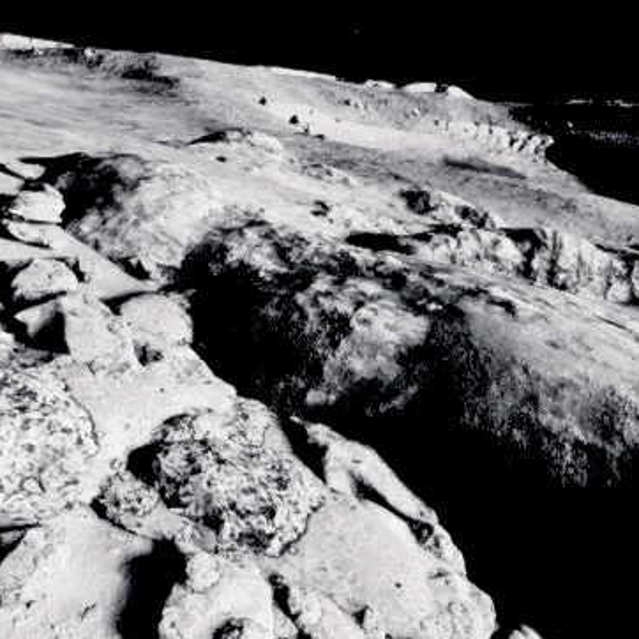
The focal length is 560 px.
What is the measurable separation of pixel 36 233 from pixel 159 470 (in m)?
5.12

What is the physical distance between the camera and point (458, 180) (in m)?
56.7

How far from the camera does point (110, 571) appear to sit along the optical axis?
3984 millimetres

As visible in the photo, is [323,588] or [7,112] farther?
[7,112]

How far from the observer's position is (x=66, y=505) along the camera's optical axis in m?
4.22

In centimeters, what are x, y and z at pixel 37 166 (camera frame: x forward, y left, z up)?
(1127, 559, 298)

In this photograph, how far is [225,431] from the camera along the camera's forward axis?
5.83 m

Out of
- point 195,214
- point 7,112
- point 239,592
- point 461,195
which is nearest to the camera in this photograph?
point 239,592

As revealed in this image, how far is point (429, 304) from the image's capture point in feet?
28.9

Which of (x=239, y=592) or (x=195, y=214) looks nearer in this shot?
(x=239, y=592)

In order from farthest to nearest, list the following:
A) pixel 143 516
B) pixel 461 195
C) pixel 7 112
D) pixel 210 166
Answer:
1. pixel 461 195
2. pixel 210 166
3. pixel 7 112
4. pixel 143 516

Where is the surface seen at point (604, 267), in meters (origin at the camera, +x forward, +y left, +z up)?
(20.65, -9.99, 1.73)

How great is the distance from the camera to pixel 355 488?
591 cm

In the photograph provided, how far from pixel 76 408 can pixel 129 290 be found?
3.85 meters

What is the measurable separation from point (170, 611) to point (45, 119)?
22.7 metres

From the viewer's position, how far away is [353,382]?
7.03m

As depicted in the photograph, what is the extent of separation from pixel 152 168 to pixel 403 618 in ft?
31.9

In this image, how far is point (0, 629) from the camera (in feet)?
10.7

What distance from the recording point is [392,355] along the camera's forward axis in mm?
7377

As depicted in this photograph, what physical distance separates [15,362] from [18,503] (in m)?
1.57

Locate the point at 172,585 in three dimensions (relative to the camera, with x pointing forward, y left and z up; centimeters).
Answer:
(396, 109, -197)

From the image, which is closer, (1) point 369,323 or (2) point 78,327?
(2) point 78,327

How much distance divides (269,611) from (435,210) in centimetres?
3295
